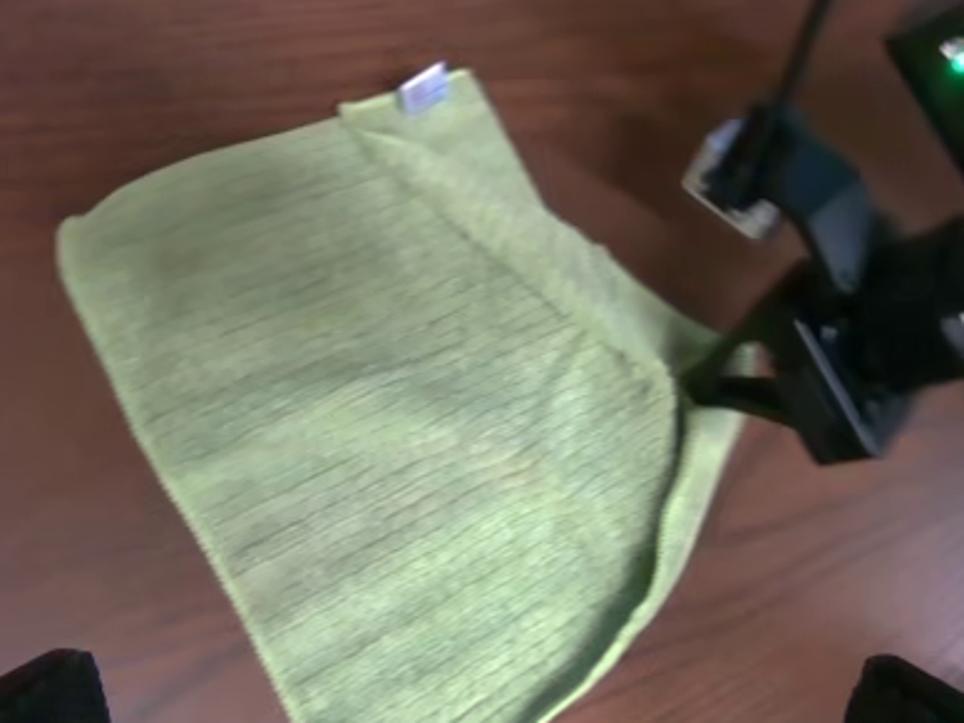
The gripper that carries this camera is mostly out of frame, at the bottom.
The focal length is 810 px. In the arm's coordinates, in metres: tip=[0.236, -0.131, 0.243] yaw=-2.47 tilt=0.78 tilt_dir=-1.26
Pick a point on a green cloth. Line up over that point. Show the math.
Green cloth: at (393, 359)
Spot straight below the gripper: (257, 644)
Error right in the picture ≈ 0.052 m
Error up in the picture ≈ 0.126 m
Picture right, in the arm's axes = (cos(yaw), sin(yaw)) = (cos(-2.47), sin(-2.47)) = (-0.783, -0.622)
Picture up, in the arm's axes = (-sin(yaw), cos(yaw)) = (0.622, -0.783)
Move = error right × picture right + error up × picture up = 0.052 × (-0.783, -0.622) + 0.126 × (0.622, -0.783) = (0.038, -0.131) m
Target = tip + move = (0.236, -0.131) + (0.038, -0.131) = (0.274, -0.262) m
Length of the move = √(0.038² + (-0.131)²) = 0.136 m
Lined up to begin with (within 0.02 m)? 0.136 ≥ 0.02, so no
